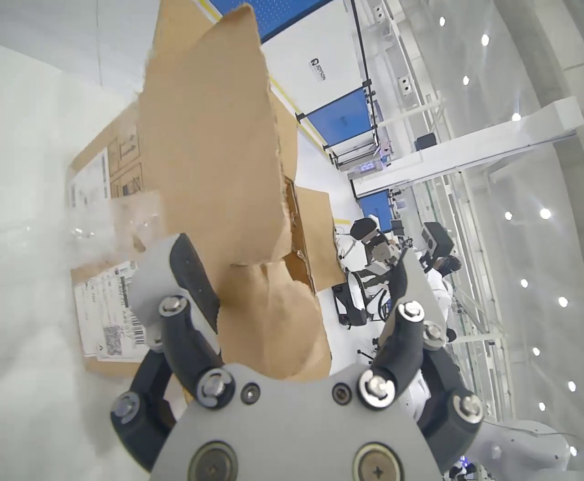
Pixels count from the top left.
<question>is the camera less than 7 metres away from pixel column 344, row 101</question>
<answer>yes</answer>
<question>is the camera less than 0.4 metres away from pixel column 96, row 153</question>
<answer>yes</answer>
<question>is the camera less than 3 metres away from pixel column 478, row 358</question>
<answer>no</answer>
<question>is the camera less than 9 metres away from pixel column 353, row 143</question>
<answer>yes</answer>
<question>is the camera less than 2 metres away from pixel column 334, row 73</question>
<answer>no</answer>
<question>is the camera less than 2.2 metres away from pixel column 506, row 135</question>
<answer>no</answer>
